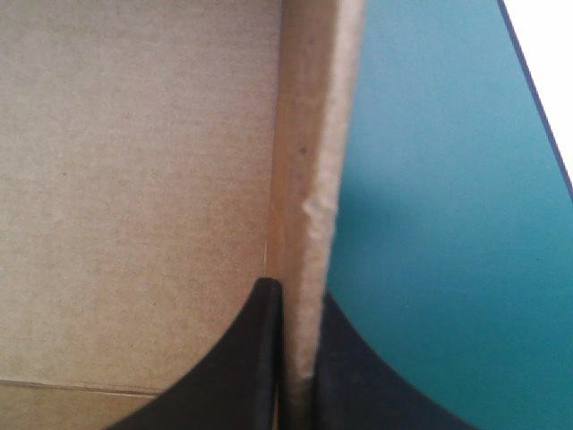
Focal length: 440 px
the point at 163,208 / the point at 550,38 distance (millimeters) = 161
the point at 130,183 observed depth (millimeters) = 168
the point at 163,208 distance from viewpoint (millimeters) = 170
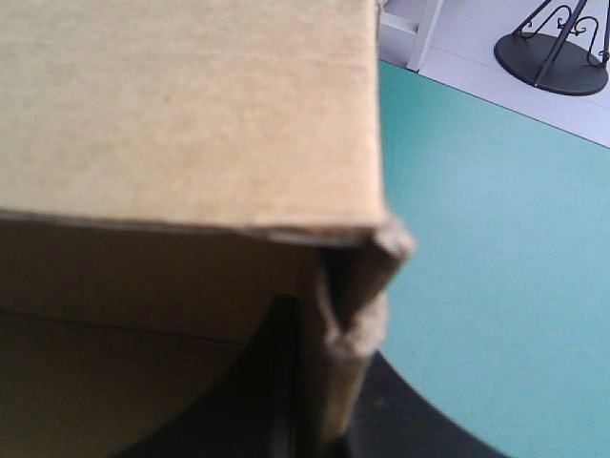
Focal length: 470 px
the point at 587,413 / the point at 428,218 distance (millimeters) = 144
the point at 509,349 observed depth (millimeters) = 268
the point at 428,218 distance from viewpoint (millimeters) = 331
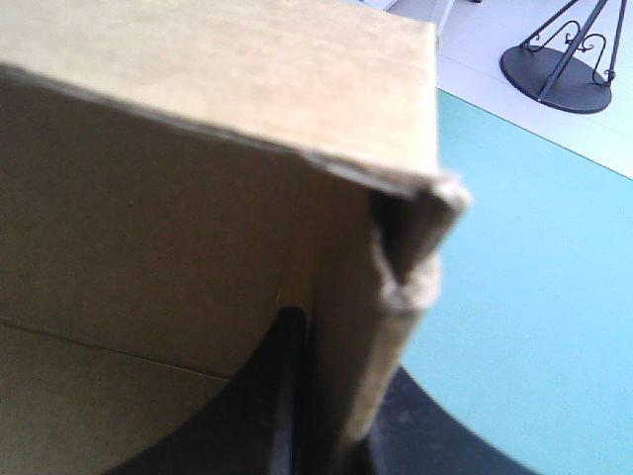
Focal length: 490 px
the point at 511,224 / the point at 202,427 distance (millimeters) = 326
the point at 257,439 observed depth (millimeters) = 67
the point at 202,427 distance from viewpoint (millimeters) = 70
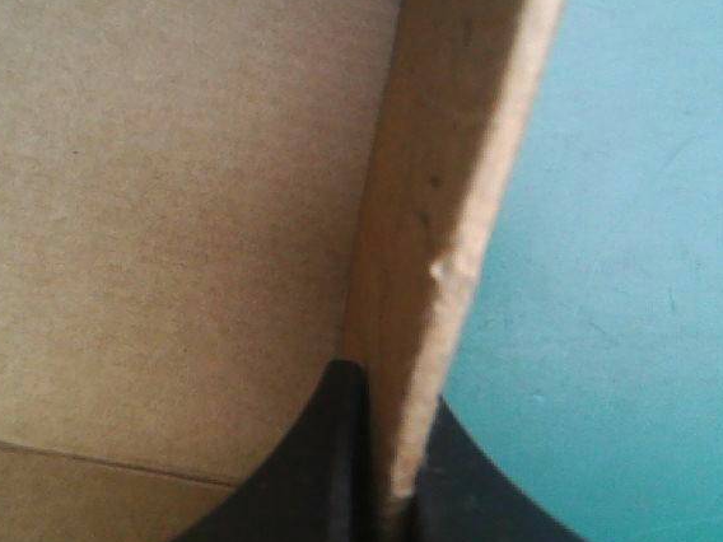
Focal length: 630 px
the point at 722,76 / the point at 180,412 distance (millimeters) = 178
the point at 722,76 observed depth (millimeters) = 167
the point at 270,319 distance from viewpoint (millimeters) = 182
